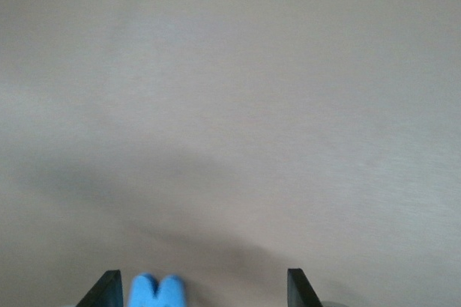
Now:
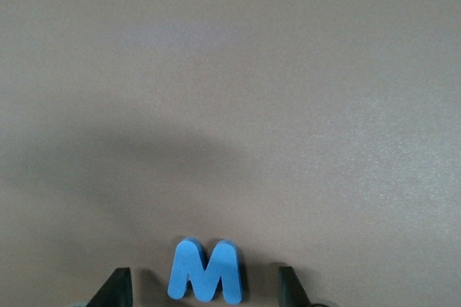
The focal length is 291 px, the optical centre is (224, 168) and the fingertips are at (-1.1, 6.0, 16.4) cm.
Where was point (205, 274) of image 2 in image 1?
[156, 303]
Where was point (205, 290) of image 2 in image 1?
out of view
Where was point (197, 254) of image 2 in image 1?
[150, 287]
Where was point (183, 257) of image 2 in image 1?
[138, 289]
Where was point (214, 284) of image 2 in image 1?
out of view
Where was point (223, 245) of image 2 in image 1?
[171, 280]
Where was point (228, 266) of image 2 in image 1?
[175, 297]
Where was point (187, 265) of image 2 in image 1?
[142, 295]
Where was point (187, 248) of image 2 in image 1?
[141, 281]
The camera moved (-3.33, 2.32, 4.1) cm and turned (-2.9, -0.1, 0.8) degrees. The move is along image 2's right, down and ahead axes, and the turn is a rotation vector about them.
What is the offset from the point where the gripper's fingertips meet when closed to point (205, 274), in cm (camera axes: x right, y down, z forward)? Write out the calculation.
In image 1: (156, 303)
Lens distortion: small
With the camera's turn undone = (156, 303) rotated by (2.9, 0.1, -0.8) degrees = (160, 286)
Shift in x = 160 - 205 = -45 px
Pixels from centre = 160 - 224 = -64 px
Depth = (focal length · move right - pixels from centre · move ahead) / shift = (291 · (-3.33) - (-64) · 4.1) / (-45) = (-969.03 - (-262.4)) / (-45) = -706.63 / (-45) = 15.7 cm
Right of the camera = (x - centre x) · depth / focal length = (205 - 224) · 15.7 / 291 = -1.0 cm
Down from the camera = (y - centre y) · depth / focal length = (274 - 168) · 15.7 / 291 = 5.7 cm
Offset = (right, down, depth) - fingertips = (-1.0, 5.7, 15.7) - (-1.1, 6.0, 16.4) = (0.1, -0.3, -0.7) cm
Would the fingertips close on that exact spot? yes
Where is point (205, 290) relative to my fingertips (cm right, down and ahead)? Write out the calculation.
In image 1: out of view, so can't triangulate
Depth ≈ 15.1 cm
Right of the camera = (x - centre x) · depth / focal length = (205 - 224) · 15.1 / 291 = -1.0 cm
Down from the camera = (y - centre y) · depth / focal length = (290 - 168) · 15.1 / 291 = 6.3 cm
Offset = (right, down, depth) - fingertips = (-1.0, 6.3, 15.1) - (-1.1, 6.0, 16.4) = (0.1, 0.3, -1.3) cm
Would the fingertips close on that exact spot? yes
